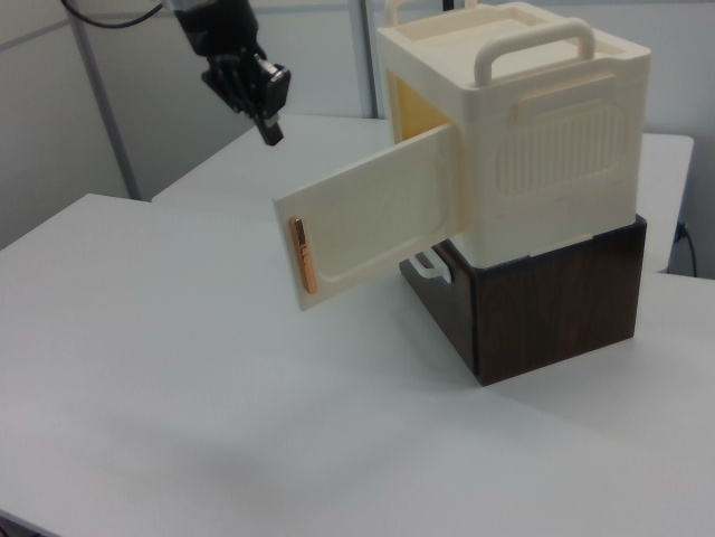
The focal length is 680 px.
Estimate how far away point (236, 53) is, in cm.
71.1
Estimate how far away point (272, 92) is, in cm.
72.0
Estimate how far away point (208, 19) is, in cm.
67.3
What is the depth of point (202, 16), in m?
0.671
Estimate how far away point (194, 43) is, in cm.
69.7
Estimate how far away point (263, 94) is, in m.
0.757
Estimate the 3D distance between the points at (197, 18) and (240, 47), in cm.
5.1
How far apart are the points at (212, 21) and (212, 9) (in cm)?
1.2
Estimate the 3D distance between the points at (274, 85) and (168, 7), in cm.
12.7
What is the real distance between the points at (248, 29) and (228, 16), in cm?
2.7
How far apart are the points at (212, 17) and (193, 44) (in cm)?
4.3
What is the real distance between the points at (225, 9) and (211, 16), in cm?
1.5
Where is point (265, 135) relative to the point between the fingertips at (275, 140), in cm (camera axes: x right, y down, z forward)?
-1.0, -0.2, -1.4
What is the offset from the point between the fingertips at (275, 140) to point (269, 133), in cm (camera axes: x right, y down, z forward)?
-0.4, -0.4, -1.8
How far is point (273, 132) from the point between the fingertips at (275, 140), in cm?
2.3
